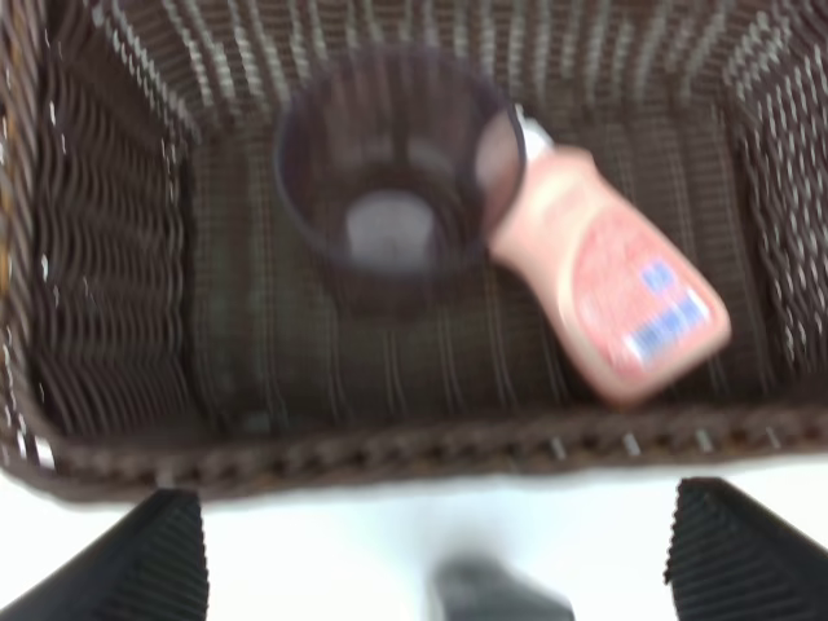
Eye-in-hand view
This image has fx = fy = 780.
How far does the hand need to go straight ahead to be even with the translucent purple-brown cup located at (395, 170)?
212 mm
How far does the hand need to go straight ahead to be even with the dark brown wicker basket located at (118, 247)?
154 mm
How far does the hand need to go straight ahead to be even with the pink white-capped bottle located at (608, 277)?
134 mm
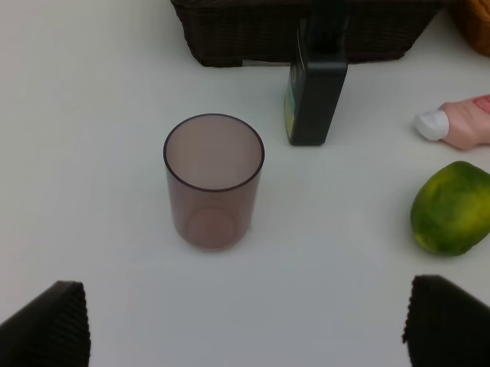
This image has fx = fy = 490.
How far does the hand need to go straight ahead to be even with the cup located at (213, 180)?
268 mm
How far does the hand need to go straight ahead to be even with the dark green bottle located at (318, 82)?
323 mm
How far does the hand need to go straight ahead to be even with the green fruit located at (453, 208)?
250 mm
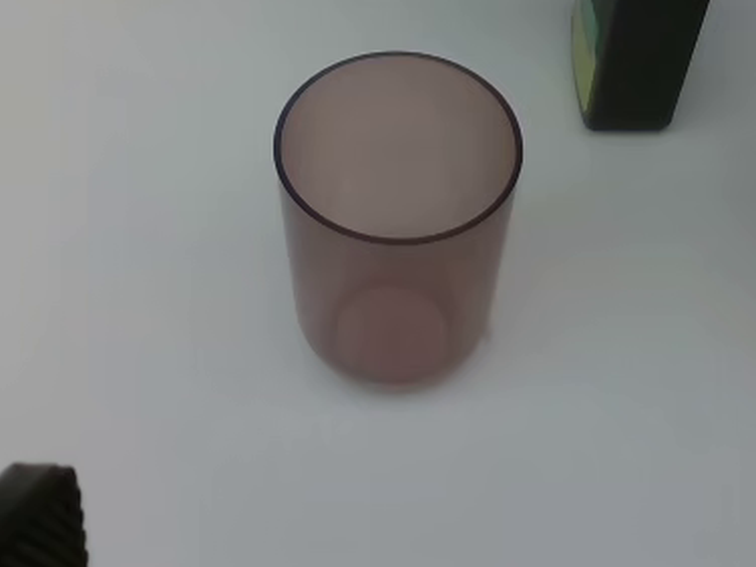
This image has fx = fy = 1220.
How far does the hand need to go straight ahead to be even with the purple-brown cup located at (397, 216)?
278 mm
